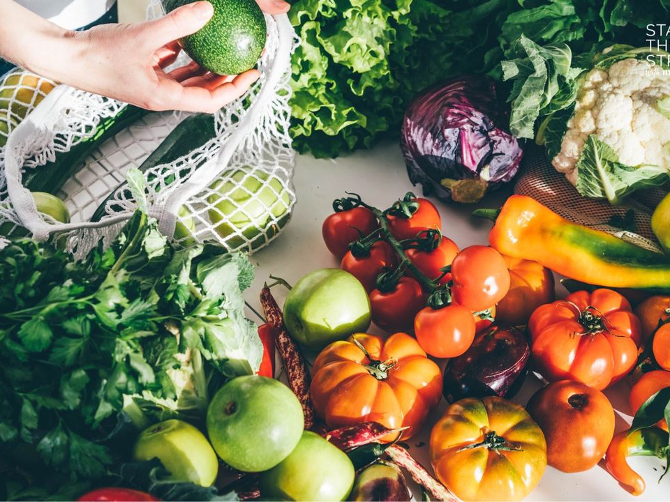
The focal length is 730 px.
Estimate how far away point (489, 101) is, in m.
0.697
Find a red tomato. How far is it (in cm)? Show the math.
Pixel: (585, 339)
Edges: (532, 343), (640, 332)
Apparent size = √((640 - 532)² + (343 - 332)²) = 109 px
Physical size ≈ 8.7 cm
Distance from the camera = focal length · physical size / apparent size = 730 · 8.7 / 109 = 58.3 cm
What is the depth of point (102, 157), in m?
0.765
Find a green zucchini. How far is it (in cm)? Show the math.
Pixel: (169, 152)
Edges: (90, 219), (213, 116)
Apparent size = √((213 - 90)² + (219 - 116)²) = 160 px
Physical size ≈ 15.6 cm
Distance from the camera = focal length · physical size / apparent size = 730 · 15.6 / 160 = 71.2 cm
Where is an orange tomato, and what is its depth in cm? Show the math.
Pixel: (375, 382)
Edges: (312, 380), (442, 386)
Apparent size = √((442 - 312)² + (386 - 380)²) = 130 px
Physical size ≈ 10.1 cm
Distance from the camera = focal length · physical size / apparent size = 730 · 10.1 / 130 = 56.7 cm
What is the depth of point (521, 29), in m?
0.673
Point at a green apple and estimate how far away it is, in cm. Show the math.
Pixel: (254, 422)
Edges: (223, 461), (284, 384)
Apparent size = √((284 - 223)² + (461 - 384)²) = 98 px
Physical size ≈ 6.5 cm
Distance from the camera = focal length · physical size / apparent size = 730 · 6.5 / 98 = 48.4 cm
